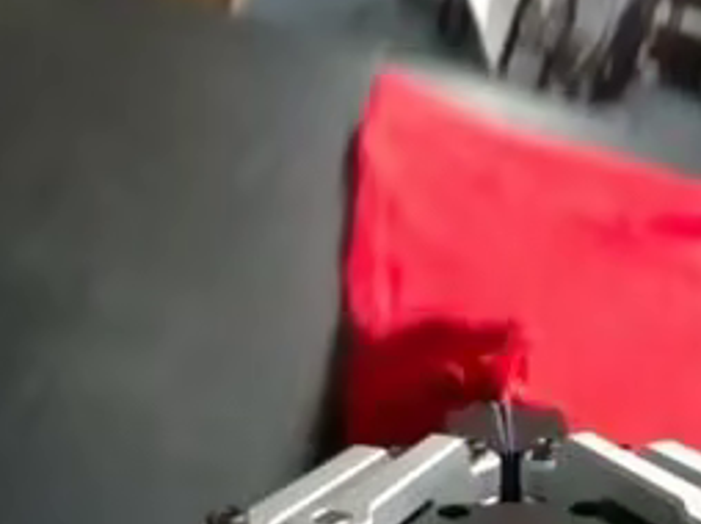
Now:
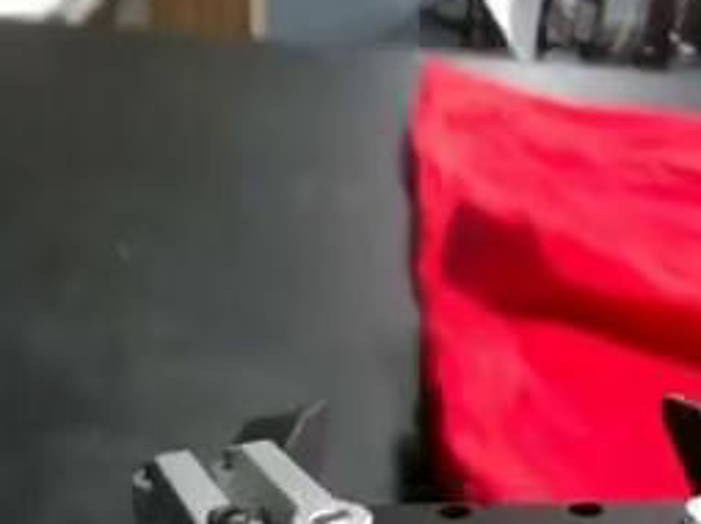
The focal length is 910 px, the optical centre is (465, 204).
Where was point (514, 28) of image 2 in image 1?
[489, 21]
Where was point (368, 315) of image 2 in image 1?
[288, 280]
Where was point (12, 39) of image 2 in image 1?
out of view
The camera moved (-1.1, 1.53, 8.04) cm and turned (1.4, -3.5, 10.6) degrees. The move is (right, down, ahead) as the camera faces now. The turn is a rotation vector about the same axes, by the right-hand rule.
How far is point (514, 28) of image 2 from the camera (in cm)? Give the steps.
Same point in image 1: (489, 21)
Lens distortion: small
Corrected for the turn = (489, 21) rotated by (-1.4, 3.5, -10.6) degrees = (512, 37)
Parallax in y = 37 - 28 = 9 px, too small to triangulate
Depth ≈ 325.0 cm
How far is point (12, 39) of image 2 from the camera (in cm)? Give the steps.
Same point in image 1: out of view, so can't triangulate
Depth ≈ 53.0 cm
